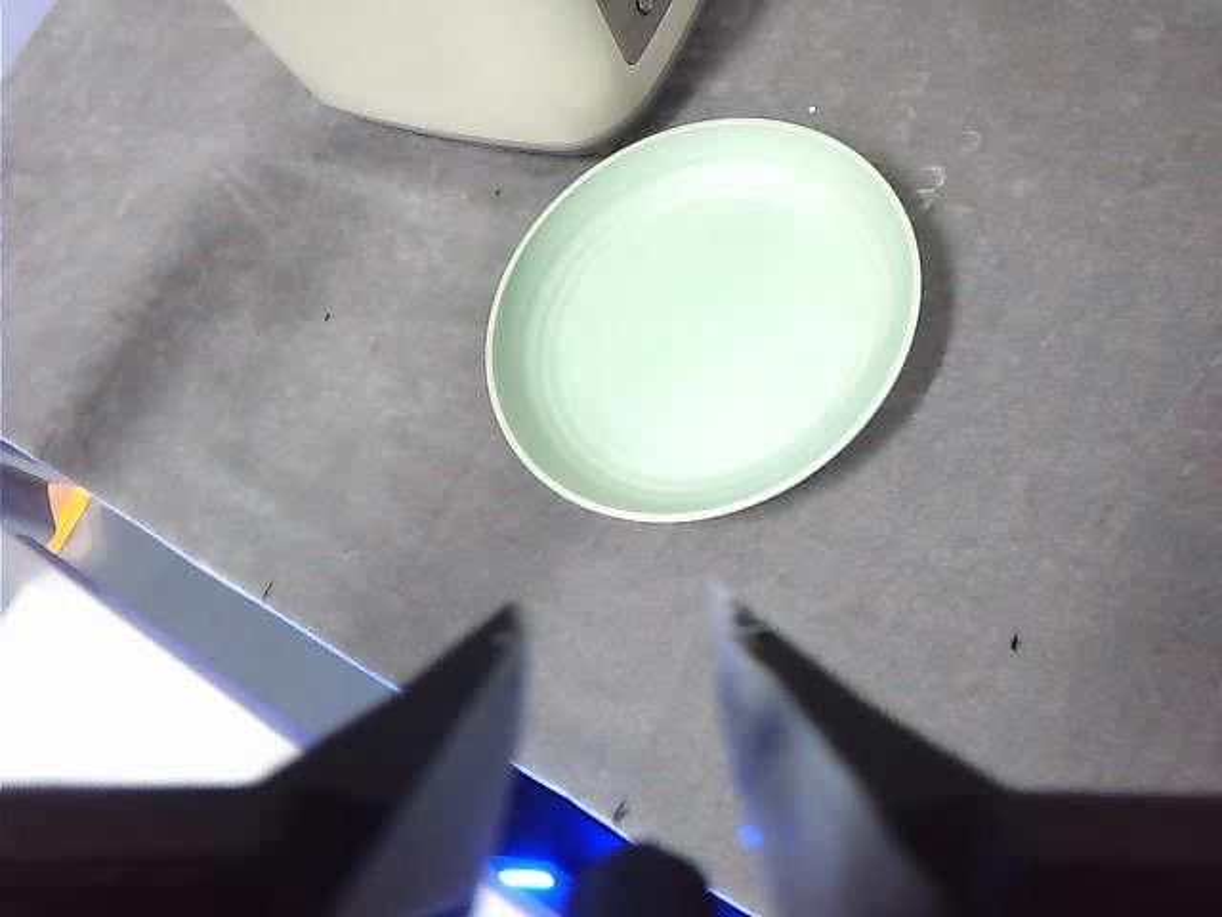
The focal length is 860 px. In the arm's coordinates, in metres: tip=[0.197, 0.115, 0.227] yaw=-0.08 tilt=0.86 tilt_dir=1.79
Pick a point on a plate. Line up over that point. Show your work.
Plate: at (707, 316)
Spot straight below the gripper: (810, 765)
Error right in the picture ≈ -0.028 m
Error up in the picture ≈ 0.193 m
Picture right, in the arm's axes = (cos(yaw), sin(yaw)) = (cos(-0.08), sin(-0.08)) = (0.997, -0.080)
Picture up, in the arm's axes = (-sin(yaw), cos(yaw)) = (0.080, 0.997)
Move = error right × picture right + error up × picture up = -0.028 × (0.997, -0.080) + 0.193 × (0.080, 0.997) = (-0.012, 0.195) m
Goal = tip + move = (0.197, 0.115) + (-0.012, 0.195) = (0.185, 0.310) m
Distance to move = √((-0.012)² + 0.195²) = 0.195 m
Lined up before moving (within 0.02 m)? 0.195 ≥ 0.02, so no
